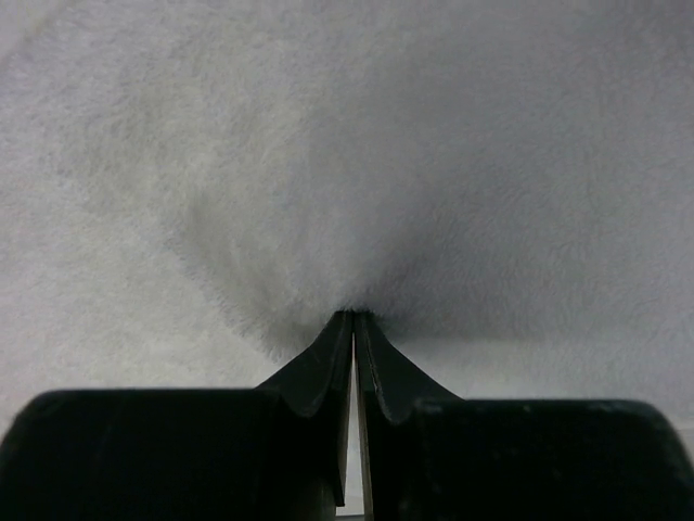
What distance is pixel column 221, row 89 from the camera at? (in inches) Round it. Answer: 4 in
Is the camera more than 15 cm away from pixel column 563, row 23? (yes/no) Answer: No
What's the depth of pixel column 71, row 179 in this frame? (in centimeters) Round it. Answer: 12 cm
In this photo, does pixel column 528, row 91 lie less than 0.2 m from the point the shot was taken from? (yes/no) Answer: Yes
